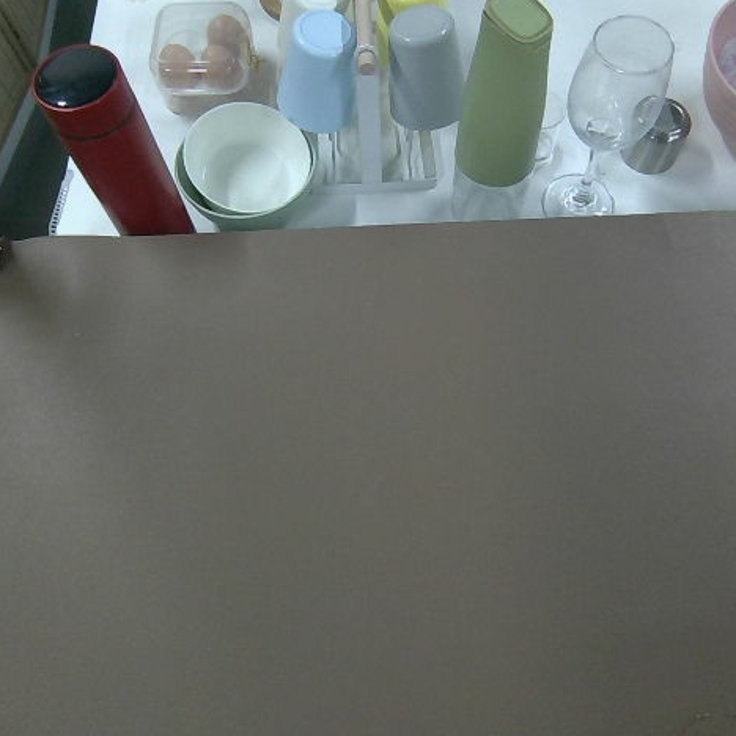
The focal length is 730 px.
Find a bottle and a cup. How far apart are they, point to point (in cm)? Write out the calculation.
Bottle: at (80, 90), depth ≈ 52.2 cm
Cup: at (318, 76), depth ≈ 62.2 cm
Difference across the image ≈ 16.8 cm
Depth difference = 62.2 - 52.2 = 10.0 cm
Total distance = √(difference across the image² + depth difference²) = √(16.8² + 10.0²) = 19.6 cm
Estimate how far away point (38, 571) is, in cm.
49.0
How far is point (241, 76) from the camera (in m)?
0.750
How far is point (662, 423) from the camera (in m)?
0.523
